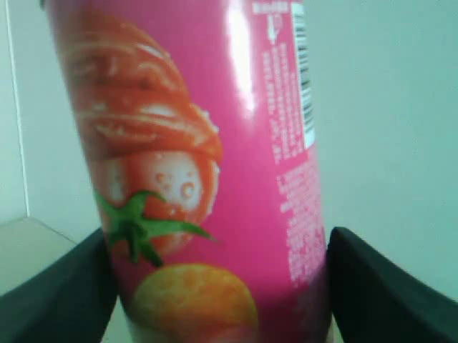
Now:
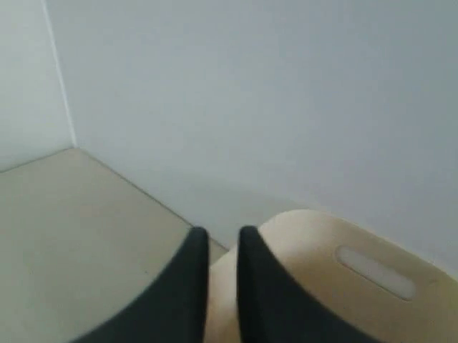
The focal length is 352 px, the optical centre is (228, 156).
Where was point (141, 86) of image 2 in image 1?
hidden
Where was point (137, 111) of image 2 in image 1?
hidden
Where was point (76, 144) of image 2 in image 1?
[28, 213]
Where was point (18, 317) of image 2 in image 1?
out of view
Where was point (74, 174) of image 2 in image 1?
[29, 242]
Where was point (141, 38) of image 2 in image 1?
hidden
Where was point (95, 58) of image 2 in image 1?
[62, 129]
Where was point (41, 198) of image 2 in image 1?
out of view
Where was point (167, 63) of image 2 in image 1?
hidden
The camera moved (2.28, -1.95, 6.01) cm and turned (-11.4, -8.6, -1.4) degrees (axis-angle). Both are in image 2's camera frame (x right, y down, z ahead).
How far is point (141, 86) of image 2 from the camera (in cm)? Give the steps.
In image 1: hidden, so can't triangulate
Depth ≈ 51.6 cm
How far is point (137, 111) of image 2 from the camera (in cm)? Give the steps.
In image 1: hidden, so can't triangulate
Depth ≈ 54.7 cm
